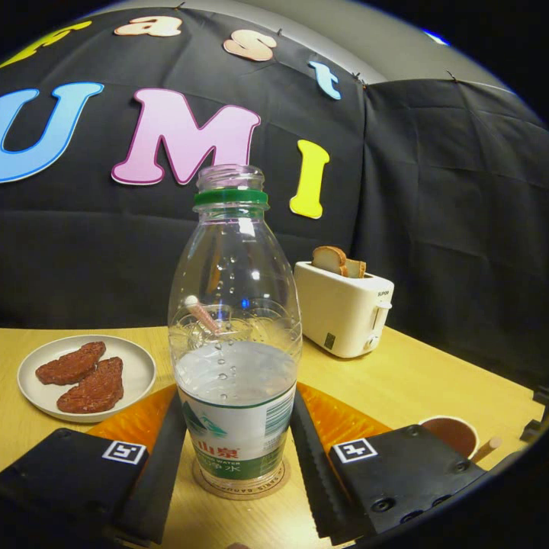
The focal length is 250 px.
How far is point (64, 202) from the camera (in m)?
0.367
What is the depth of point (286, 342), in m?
0.102
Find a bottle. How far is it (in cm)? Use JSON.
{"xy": [233, 307], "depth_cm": 9.4}
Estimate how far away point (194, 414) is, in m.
0.101
